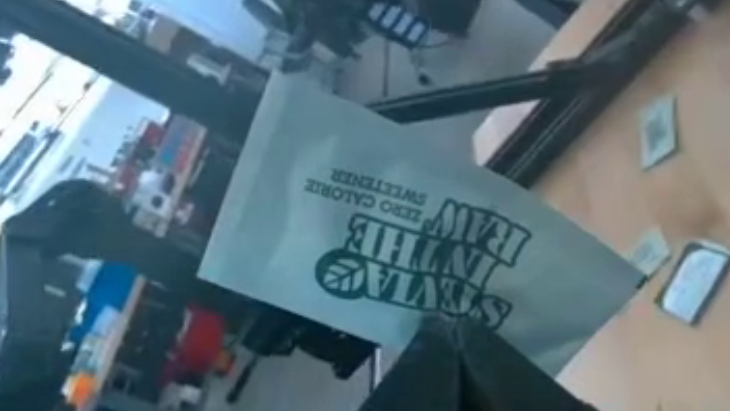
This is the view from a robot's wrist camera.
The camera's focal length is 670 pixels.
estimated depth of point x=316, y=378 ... 3.5 m.
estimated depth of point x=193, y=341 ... 4.1 m.
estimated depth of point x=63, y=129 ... 4.1 m.
